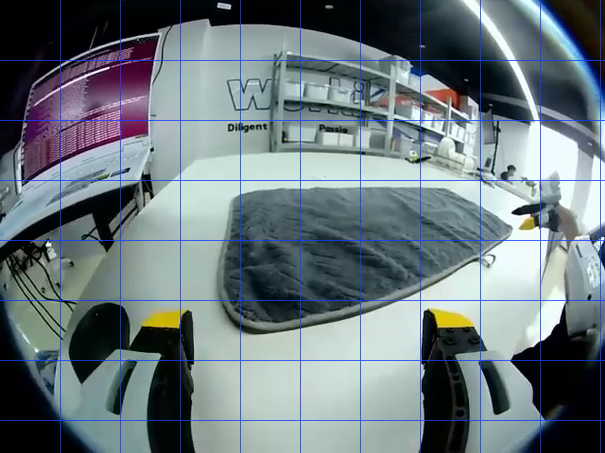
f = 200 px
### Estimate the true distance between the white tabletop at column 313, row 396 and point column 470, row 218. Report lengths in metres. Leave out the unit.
0.494

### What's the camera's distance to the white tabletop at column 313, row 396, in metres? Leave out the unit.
0.095

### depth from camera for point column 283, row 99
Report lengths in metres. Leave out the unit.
1.830

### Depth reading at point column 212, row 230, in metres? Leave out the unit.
0.280

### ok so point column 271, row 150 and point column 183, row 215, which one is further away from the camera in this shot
point column 271, row 150

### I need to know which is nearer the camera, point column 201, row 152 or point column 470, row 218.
point column 470, row 218

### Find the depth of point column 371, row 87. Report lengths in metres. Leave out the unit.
2.609

